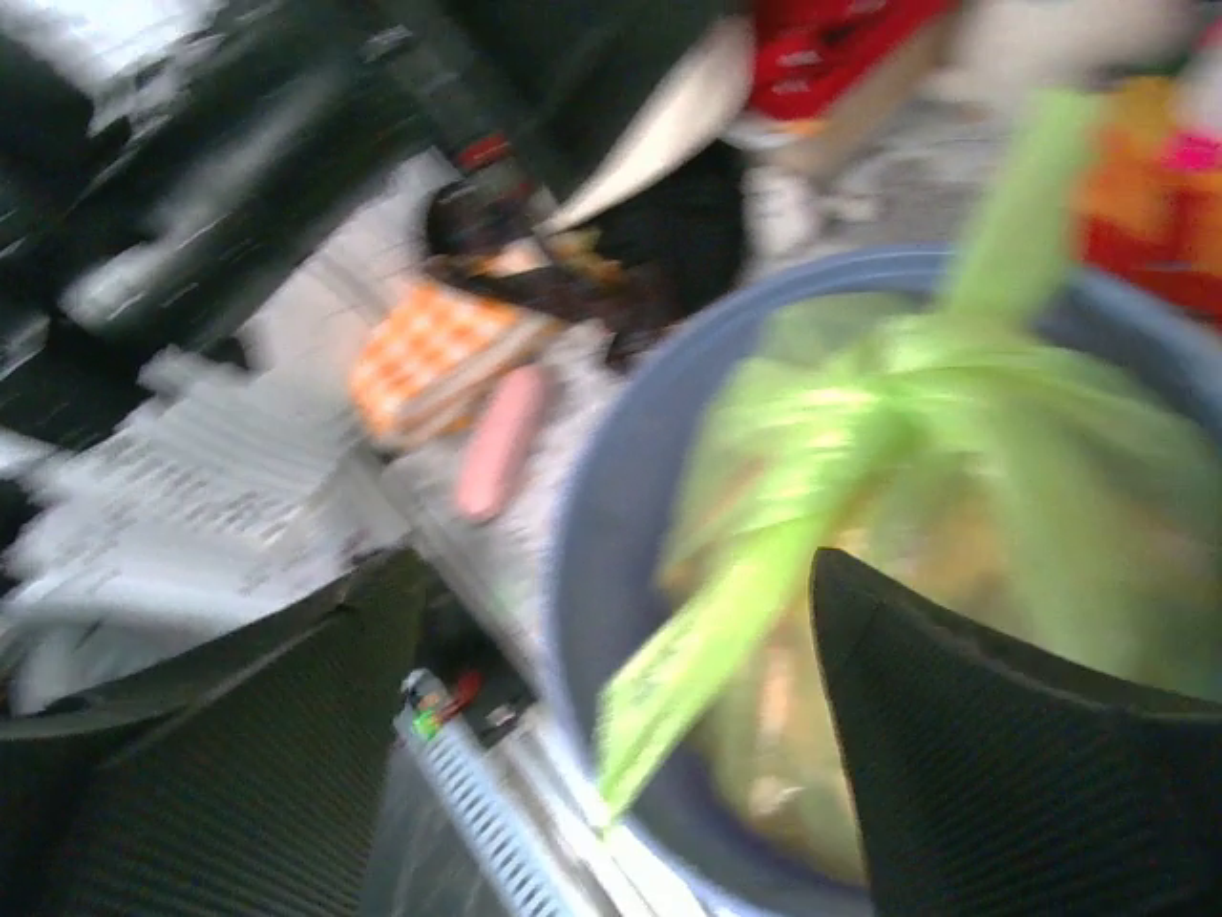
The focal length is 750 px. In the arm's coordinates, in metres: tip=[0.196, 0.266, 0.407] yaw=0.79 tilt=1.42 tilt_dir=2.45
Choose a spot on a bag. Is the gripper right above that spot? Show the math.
Bag: at (953, 476)
Spot straight below the gripper: (812, 691)
Offset right in the image ~ 0.060 m
Offset up in the image ~ 0.053 m
Image right, in the arm's axes = (cos(yaw), sin(yaw)) = (cos(0.79), sin(0.79)) = (0.704, 0.710)
Image up, in the arm's axes = (-sin(yaw), cos(yaw)) = (-0.710, 0.704)
Move = offset right * image right + offset up * image up = 0.060 * (0.704, 0.710) + 0.053 * (-0.710, 0.704) = (0.005, 0.080) m
Goal = tip + move = (0.196, 0.266) + (0.005, 0.080) = (0.201, 0.346) m
Distance to move = sqrt(0.005**2 + 0.080**2) = 0.080 m
Lined up (within 0.02 m)? 0.080 >= 0.02, so no
